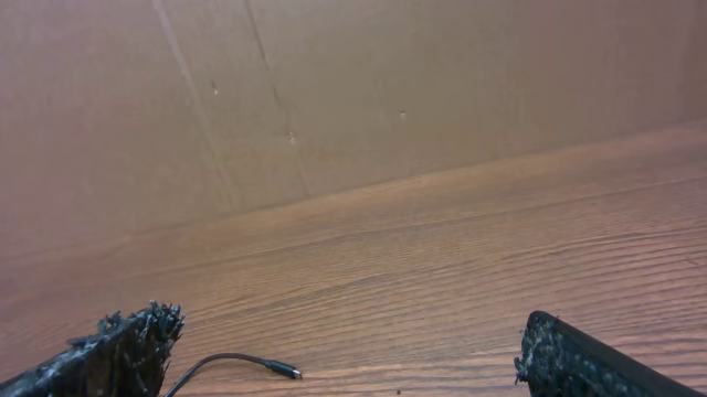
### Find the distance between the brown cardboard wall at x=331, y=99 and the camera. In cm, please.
58.4 centimeters

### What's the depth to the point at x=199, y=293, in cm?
46.7 centimeters

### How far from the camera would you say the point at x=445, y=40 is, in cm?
53.3 centimeters

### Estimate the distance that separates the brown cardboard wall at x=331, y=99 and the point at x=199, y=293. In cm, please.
35.1 centimeters

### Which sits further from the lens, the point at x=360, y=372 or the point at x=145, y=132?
the point at x=145, y=132

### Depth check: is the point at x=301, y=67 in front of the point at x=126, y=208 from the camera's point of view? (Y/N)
Y

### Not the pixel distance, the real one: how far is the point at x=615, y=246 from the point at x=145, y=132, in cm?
70.7 centimeters

